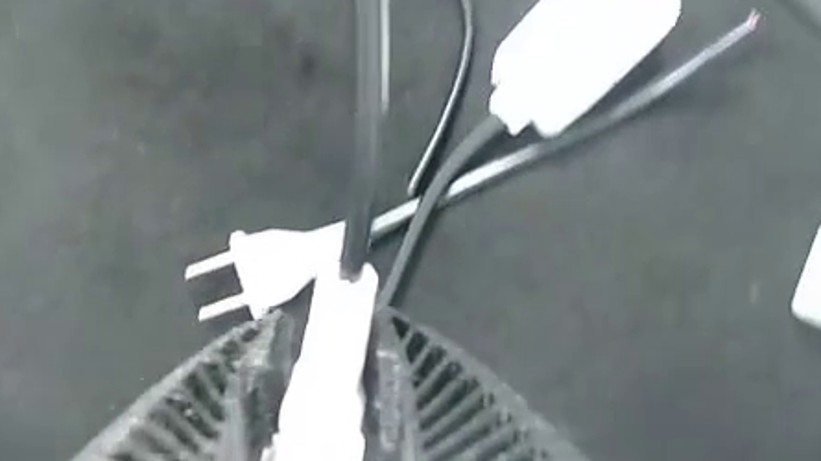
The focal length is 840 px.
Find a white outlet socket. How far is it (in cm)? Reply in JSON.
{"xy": [587, 35], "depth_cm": 23.9}
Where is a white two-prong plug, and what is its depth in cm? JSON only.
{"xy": [310, 426], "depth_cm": 11.9}
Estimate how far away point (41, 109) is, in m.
0.255
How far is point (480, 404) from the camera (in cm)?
10.6
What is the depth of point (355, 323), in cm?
13.1
